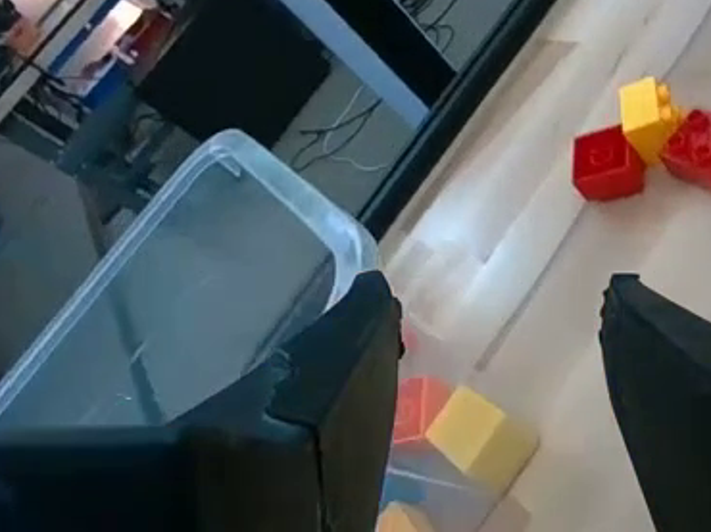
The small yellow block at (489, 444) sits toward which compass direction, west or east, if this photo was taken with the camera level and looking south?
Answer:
West
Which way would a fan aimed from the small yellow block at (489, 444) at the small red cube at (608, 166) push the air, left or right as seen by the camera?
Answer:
Right
